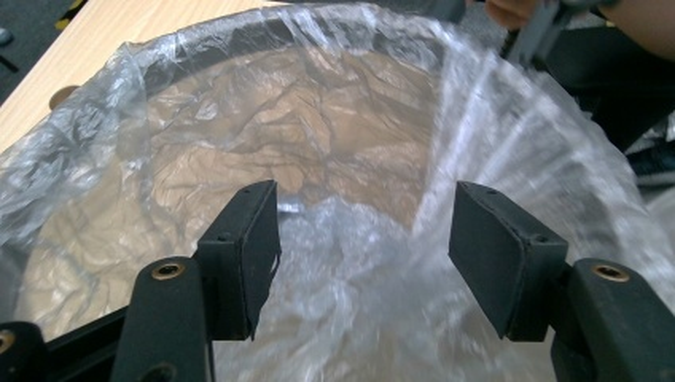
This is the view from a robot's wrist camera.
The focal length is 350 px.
Prompt: The point at (142, 301) or the point at (86, 58): which one is farther away from the camera?
Response: The point at (86, 58) is farther.

Prompt: what is distance of the point at (35, 75) to the camera
Response: That's 49.9 cm.

Prompt: What's the distance to the point at (31, 96) from the camera position?
Response: It's 48.2 cm away.

Prompt: Distance of the point at (142, 301) relative to the point at (602, 314)?
Response: The distance is about 7.5 cm.

Prompt: Tell me how far into the scene the point at (35, 93) sits, measured from the camera.
Response: I'd say 48.4 cm.

Prompt: closer to camera: the point at (602, 314) or the point at (37, 43)?
Response: The point at (602, 314) sits closer.

